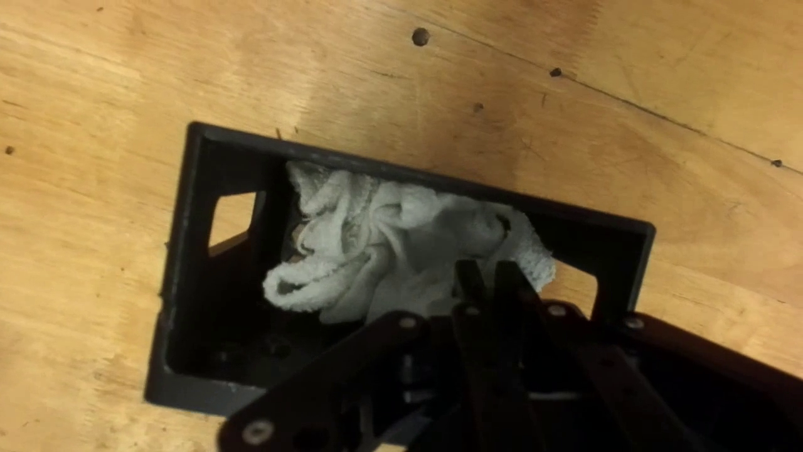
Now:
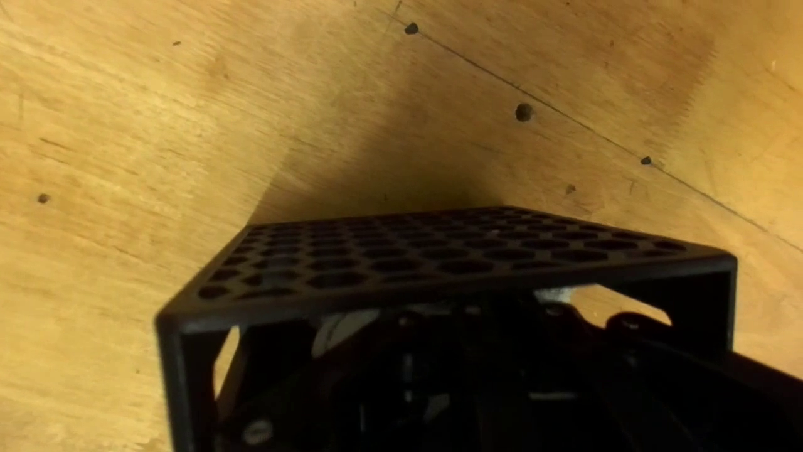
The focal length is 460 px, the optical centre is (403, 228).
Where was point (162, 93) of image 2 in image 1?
[92, 53]
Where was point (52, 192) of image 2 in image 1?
[15, 144]
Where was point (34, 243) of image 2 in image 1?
[6, 188]
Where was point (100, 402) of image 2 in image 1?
[70, 321]
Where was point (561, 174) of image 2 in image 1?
[466, 94]
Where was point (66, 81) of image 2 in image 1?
[17, 51]
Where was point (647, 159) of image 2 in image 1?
[557, 71]
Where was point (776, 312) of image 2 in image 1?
[731, 221]
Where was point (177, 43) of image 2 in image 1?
[100, 8]
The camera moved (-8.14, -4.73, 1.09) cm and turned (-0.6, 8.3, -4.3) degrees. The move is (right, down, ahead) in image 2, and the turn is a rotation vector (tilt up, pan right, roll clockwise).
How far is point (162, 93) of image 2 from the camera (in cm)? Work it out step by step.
Same point in image 1: (92, 53)
Lens distortion: small
Corrected for the turn = (92, 53) rotated by (0.6, -8.3, 4.3) degrees = (-1, -2)
Disparity in x = -1 − 162 = -163 px
Pixels from centre = -1 − 403 = -404 px
Depth = (focal length × move right − pixels from centre × move ahead) / disparity = (460 × (-8.14) − (-404) × 1.09) / (-163) = (-3744.4 − (-440.36)) / (-163) = -3304.04 / (-163) = 20.3 cm
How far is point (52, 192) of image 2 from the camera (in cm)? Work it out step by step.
Same point in image 1: (15, 144)
Lens distortion: small
Corrected for the turn = (15, 144) rotated by (0.6, -8.3, 4.3) degrees = (-108, 90)
Disparity in x = -108 − 52 = -160 px
Pixels from centre = -108 − 403 = -511 px
Depth = (focal length × move right − pixels from centre × move ahead) / disparity = (460 × (-8.14) − (-511) × 1.09) / (-160) = (-3744.4 − (-556.99)) / (-160) = -3187.41 / (-160) = 19.9 cm
